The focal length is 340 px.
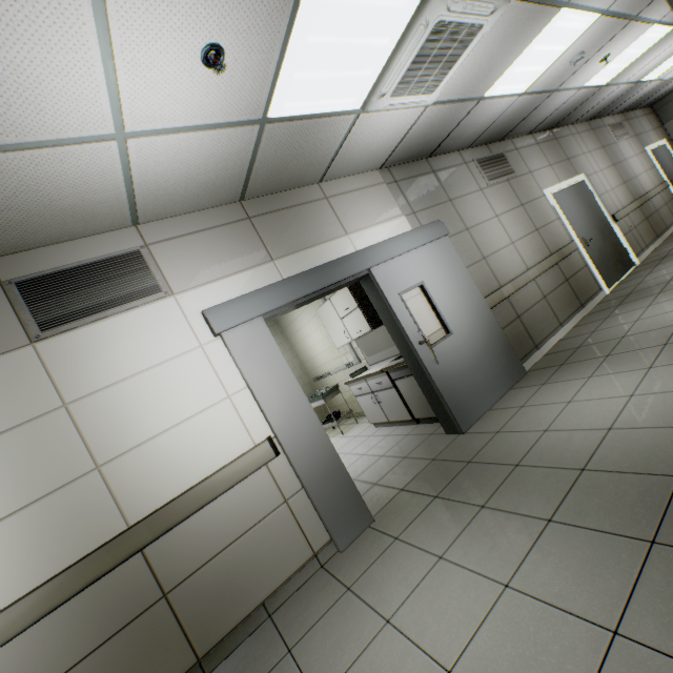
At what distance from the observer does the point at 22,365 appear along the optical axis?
2348 mm

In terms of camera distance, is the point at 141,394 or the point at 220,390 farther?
the point at 220,390

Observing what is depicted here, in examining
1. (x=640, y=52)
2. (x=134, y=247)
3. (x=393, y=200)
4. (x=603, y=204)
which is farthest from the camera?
(x=603, y=204)

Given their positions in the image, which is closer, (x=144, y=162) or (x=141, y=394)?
(x=144, y=162)

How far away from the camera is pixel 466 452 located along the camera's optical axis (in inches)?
131

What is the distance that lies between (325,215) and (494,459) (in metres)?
3.02

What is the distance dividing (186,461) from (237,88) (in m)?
2.65

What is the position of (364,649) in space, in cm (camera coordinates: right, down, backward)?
(15, 172, -185)

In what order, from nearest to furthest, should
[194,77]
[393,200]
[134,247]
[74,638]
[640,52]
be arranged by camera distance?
[194,77], [74,638], [134,247], [393,200], [640,52]

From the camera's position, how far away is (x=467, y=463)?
312 centimetres

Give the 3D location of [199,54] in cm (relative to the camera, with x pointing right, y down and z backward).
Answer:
(-75, -155, -184)

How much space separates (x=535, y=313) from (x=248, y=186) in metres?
4.36

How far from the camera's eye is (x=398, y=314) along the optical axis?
379cm

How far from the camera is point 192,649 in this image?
7.61 ft

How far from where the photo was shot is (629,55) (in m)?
5.29

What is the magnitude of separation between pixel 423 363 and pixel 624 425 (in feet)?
5.77

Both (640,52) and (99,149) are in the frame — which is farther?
(640,52)

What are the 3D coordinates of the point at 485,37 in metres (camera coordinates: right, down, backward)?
(1.33, -2.67, -3.00)

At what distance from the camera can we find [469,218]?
16.3 ft

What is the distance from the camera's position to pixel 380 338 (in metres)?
5.56

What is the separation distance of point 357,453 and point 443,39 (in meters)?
4.78

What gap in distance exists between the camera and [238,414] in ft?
9.38

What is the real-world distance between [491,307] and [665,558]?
343 cm
